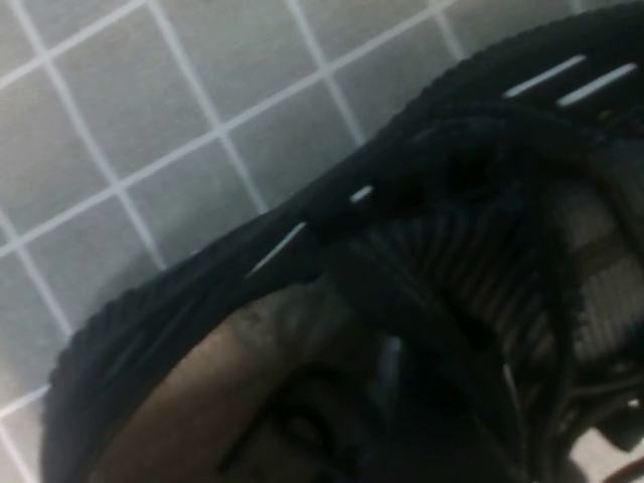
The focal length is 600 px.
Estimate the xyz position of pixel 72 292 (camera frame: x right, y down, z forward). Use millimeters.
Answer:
(-82, 15, 207)

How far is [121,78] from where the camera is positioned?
0.20m

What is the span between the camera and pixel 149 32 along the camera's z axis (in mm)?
197

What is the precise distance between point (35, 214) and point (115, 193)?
28 millimetres

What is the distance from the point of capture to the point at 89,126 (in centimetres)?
20.1

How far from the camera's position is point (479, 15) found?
19.2 cm

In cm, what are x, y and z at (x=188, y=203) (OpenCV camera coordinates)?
(-4.2, -1.5, 20.2)

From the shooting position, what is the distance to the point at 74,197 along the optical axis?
204mm

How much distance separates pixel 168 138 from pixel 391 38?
7.9 centimetres

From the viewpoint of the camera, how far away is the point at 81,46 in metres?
0.20

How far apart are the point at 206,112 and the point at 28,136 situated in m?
0.06

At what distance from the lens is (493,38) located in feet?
0.63

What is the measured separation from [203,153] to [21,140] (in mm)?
61

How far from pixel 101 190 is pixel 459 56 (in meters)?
0.12

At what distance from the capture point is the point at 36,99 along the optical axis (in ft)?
0.66

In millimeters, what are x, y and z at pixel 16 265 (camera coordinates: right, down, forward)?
(-100, 6, 207)

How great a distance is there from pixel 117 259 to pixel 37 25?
80mm

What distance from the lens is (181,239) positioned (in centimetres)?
20.4
